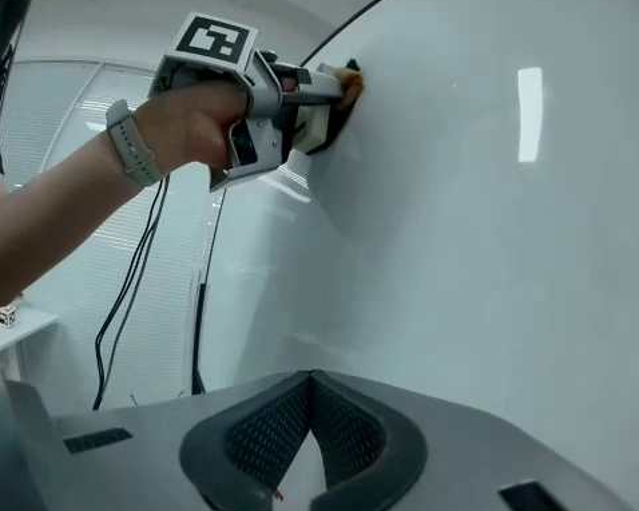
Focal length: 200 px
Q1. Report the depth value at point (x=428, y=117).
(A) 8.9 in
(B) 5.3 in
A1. B

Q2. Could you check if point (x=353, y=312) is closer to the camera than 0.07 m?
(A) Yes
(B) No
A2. B

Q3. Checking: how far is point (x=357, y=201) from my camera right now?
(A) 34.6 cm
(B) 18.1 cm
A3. B

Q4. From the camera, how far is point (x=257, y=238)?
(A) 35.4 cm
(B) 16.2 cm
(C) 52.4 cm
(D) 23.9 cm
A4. A

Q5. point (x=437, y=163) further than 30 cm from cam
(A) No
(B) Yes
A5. A

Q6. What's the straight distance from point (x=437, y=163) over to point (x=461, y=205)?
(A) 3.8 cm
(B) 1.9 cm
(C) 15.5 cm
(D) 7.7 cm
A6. A

